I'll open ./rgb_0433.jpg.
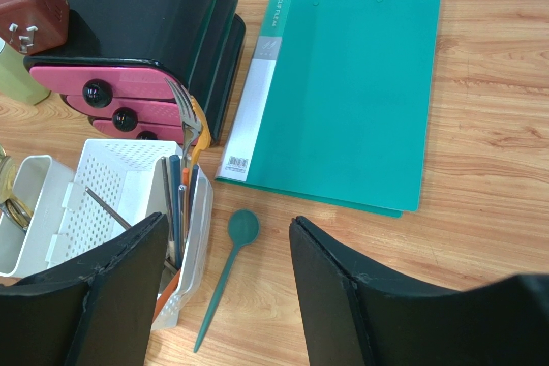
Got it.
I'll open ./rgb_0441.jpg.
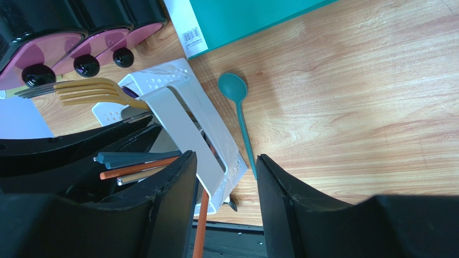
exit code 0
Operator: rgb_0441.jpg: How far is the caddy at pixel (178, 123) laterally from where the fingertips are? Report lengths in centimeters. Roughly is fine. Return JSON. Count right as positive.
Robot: {"right_cm": -5}
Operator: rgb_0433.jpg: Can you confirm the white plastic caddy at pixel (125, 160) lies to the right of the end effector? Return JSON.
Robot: {"answer": false}
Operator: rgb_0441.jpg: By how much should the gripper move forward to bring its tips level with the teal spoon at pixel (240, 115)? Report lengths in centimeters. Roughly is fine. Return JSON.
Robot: {"answer_cm": 14}
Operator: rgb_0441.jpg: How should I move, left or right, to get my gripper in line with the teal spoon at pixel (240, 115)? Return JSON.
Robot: {"answer": "right"}
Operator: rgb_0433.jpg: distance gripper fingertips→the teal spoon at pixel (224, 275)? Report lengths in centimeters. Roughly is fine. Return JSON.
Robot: {"answer_cm": 27}
